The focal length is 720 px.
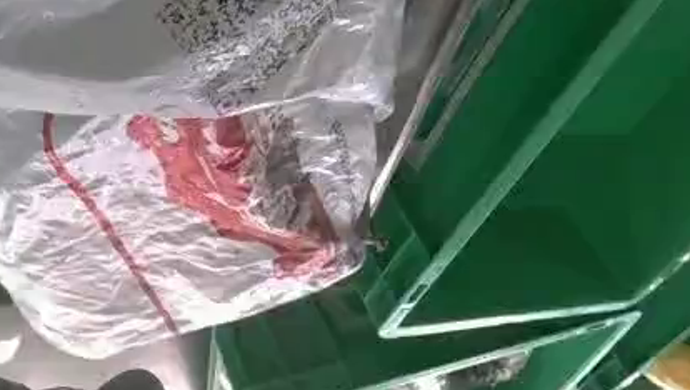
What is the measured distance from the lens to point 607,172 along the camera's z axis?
0.634 metres

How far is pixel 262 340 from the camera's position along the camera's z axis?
58.2 centimetres

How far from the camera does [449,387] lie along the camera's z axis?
29.98 inches

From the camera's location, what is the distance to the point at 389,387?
23.15 inches
